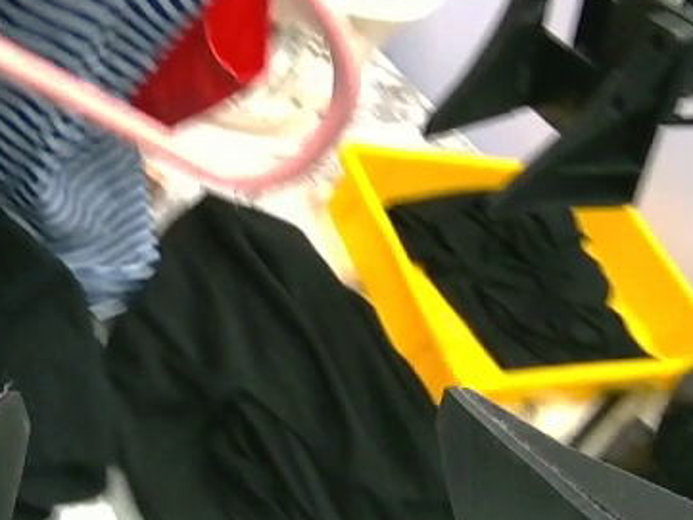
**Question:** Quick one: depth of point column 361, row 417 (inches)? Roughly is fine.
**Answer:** 20 in

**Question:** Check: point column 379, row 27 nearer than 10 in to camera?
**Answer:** no

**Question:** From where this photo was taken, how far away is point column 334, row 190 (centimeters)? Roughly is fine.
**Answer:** 67 cm

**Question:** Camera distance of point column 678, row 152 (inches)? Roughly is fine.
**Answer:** 33 in

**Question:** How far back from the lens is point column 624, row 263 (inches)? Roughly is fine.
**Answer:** 33 in

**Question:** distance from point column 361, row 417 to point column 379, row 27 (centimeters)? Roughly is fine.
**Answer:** 32 cm

